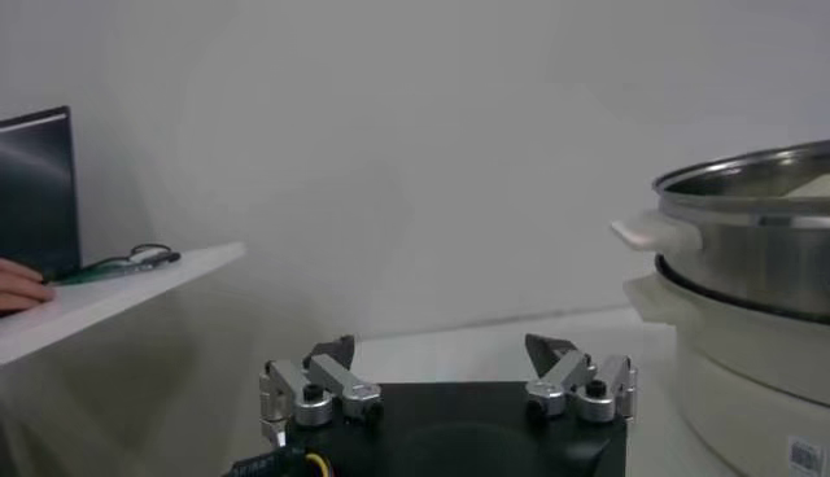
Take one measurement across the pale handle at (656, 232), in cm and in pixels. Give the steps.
Physical size: about 6.1 cm
Opposite edges: (614, 232), (698, 232)
Size in pixels = 698 - 614 = 84 px
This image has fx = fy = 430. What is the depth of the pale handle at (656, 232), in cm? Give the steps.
Depth = focal length * physical size / size in pixels = 430 * 6.1 / 84 = 31.2 cm
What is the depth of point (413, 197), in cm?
66.5
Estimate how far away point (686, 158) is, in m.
0.603
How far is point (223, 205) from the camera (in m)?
0.705
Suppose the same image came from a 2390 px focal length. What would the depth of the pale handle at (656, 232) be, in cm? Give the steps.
Depth = focal length * physical size / size in pixels = 2390 * 6.1 / 84 = 173.6 cm
